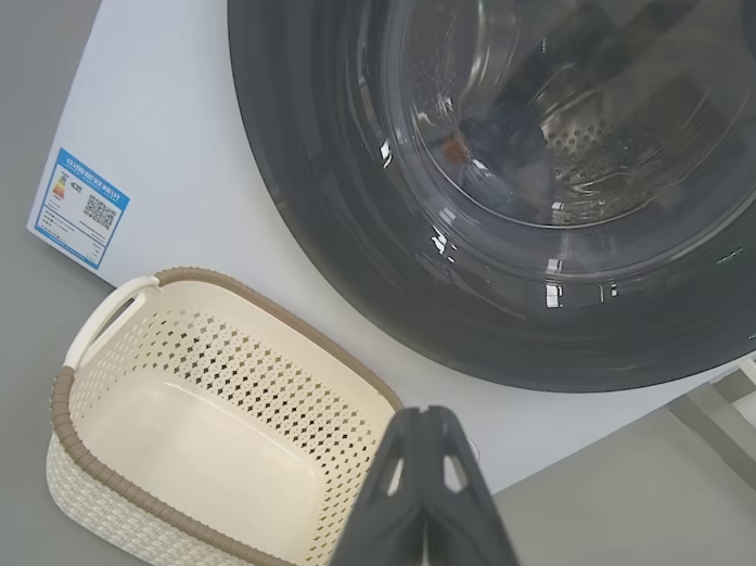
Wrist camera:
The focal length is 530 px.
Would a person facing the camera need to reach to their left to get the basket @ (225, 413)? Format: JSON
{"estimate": "no"}

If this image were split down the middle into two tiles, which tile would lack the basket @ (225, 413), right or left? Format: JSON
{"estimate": "right"}

